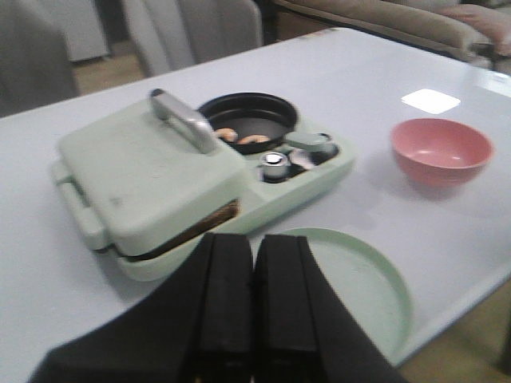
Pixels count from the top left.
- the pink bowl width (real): 129 millimeters
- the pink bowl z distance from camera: 605 millimeters
